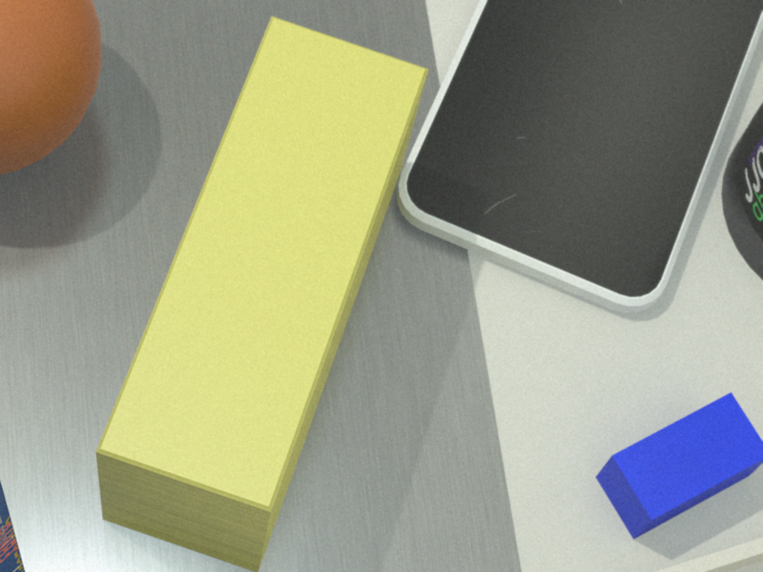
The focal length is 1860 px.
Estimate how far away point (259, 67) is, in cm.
45.3
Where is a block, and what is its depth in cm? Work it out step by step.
Pixel: (258, 296)
Edge pixels: (166, 541), (344, 40)
Span in pixels = √((344 - 166)² + (541 - 40)²) = 532 px
True span ≈ 13.1 cm
Distance from the camera = focal length · true span / span in pixels = 1860 · 13.1 / 532 = 45.8 cm
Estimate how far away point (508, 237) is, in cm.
50.0
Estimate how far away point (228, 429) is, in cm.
41.7
